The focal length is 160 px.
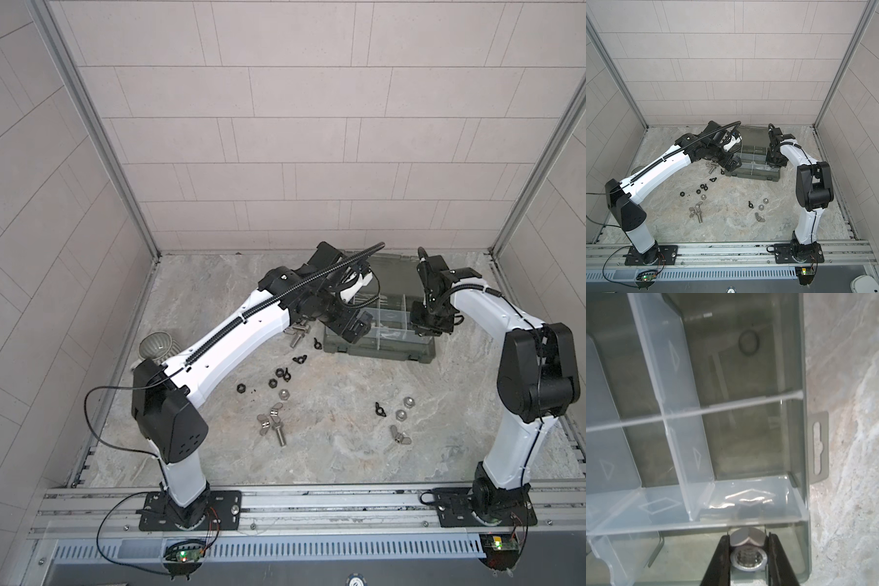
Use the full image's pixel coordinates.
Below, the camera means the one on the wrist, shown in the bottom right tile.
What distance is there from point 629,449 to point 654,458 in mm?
23

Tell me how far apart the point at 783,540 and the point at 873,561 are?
10.3cm

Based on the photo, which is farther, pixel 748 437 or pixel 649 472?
pixel 649 472

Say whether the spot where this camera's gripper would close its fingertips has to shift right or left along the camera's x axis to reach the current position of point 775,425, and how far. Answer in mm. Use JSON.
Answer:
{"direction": "right", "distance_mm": 27}

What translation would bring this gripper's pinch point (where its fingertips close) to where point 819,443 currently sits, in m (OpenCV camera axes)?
(0.046, -0.054, 0.008)

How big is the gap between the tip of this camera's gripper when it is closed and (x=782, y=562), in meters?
0.03

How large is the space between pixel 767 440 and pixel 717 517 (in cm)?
7.1

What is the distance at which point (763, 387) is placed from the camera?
13.3cm

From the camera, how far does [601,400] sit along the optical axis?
14.3 cm

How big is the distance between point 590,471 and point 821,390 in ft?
0.59

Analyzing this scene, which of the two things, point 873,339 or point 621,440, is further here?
point 621,440

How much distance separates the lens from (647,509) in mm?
133

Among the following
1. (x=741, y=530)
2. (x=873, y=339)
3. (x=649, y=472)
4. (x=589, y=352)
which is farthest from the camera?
(x=649, y=472)

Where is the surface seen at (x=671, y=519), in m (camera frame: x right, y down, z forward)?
(-0.041, 0.051, 0.113)

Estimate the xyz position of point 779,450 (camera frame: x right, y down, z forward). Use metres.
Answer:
(0.042, 0.010, 0.141)

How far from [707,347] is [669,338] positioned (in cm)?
3.3

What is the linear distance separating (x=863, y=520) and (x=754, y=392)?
0.16 metres

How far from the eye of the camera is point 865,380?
12.1 cm

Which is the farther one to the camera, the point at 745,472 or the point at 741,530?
the point at 745,472

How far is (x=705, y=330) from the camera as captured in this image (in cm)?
13.1

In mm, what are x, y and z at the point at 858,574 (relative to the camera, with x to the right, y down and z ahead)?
(143, 142, 161)

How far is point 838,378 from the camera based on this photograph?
0.12 meters

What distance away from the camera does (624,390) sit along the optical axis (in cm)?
15.2

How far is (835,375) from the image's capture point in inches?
4.88

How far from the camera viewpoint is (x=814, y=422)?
94 millimetres

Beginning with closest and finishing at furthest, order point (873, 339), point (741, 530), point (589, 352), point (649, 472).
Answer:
point (741, 530) < point (873, 339) < point (589, 352) < point (649, 472)

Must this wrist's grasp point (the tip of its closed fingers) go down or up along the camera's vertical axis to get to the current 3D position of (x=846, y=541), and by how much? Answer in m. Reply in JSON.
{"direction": "down", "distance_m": 0.044}
